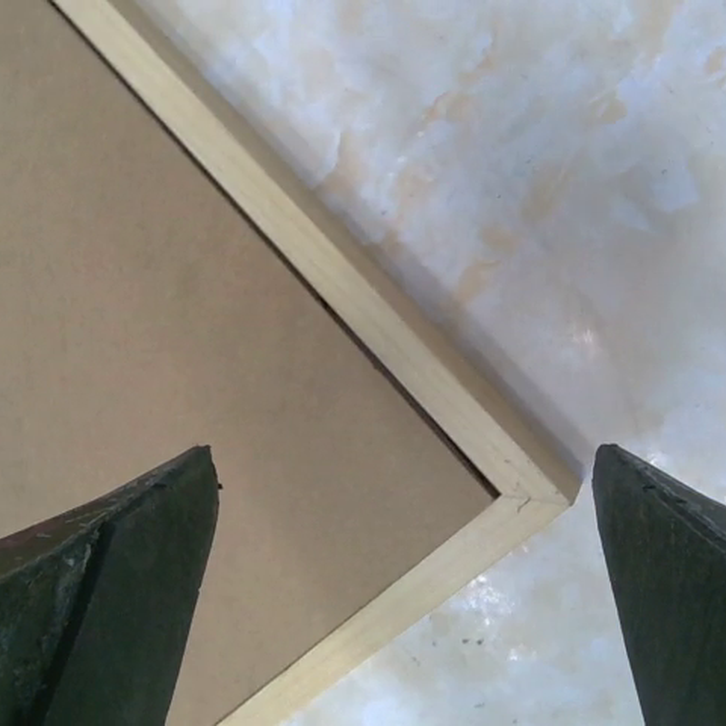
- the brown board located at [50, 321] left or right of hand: Left.
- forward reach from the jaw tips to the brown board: 11 cm.
